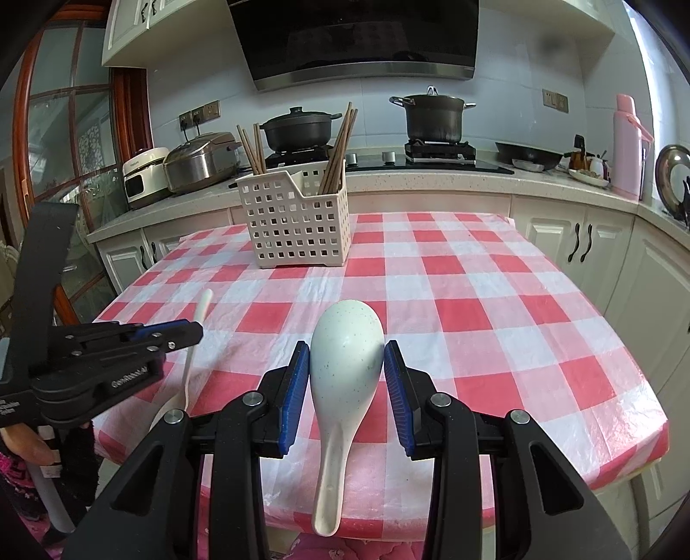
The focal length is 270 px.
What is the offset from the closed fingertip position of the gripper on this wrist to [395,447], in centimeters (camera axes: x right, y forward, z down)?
(3.2, 2.8, 7.6)

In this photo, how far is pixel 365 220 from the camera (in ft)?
1.849

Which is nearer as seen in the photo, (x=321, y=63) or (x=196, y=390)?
(x=196, y=390)

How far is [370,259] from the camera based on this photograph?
40.1 centimetres

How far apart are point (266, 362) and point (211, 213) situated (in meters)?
0.575

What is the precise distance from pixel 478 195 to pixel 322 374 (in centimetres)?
60.7

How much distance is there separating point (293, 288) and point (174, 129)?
135.5 centimetres

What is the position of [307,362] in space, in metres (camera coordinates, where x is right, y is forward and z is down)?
(-0.018, 0.117, 0.035)

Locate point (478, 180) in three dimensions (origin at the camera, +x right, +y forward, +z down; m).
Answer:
(0.304, 0.529, -0.241)

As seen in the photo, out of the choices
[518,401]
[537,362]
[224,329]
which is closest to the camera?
[518,401]

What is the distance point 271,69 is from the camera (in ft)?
2.522

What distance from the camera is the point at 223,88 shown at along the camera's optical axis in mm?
909

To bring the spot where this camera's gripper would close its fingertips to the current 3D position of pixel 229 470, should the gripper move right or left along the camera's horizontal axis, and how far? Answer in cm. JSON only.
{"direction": "left", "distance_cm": 2.8}

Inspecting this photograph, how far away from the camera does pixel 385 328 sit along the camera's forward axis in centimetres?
26.5

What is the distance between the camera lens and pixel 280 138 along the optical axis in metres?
0.737

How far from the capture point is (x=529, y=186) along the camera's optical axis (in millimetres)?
512

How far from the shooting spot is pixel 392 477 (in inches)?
5.42

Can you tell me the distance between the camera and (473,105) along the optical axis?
65.8 centimetres

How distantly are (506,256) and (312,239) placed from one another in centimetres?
30.7

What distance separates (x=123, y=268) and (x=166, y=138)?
0.777 metres

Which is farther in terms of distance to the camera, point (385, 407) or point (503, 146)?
point (503, 146)

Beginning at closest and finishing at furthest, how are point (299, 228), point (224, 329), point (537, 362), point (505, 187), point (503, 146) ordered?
point (537, 362)
point (224, 329)
point (299, 228)
point (505, 187)
point (503, 146)

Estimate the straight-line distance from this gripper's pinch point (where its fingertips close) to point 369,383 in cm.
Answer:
1.9

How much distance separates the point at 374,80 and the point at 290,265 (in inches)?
38.53

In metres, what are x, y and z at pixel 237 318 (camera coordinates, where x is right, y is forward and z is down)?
(-0.132, 0.303, 0.040)

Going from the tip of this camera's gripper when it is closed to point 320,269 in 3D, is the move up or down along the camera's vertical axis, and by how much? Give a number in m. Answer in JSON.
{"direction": "up", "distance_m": 0.060}
